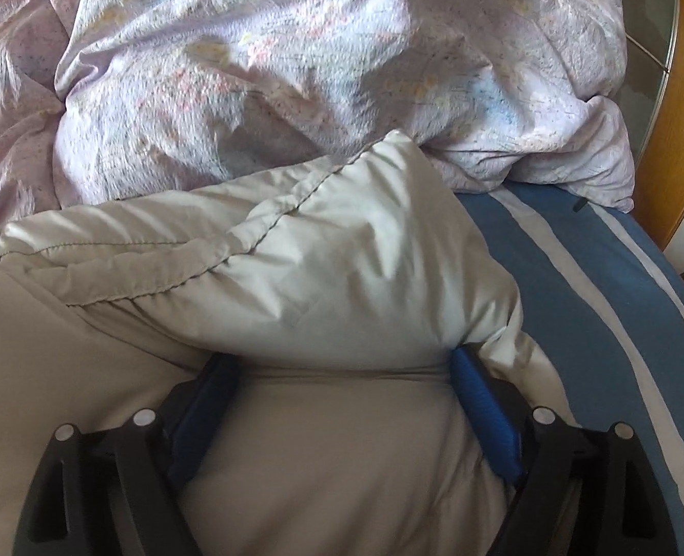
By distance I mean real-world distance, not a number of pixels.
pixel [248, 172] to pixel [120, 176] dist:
8.4 cm
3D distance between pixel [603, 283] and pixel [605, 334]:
5.3 cm
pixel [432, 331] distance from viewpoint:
10.7 cm
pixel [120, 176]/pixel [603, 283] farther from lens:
pixel [603, 283]
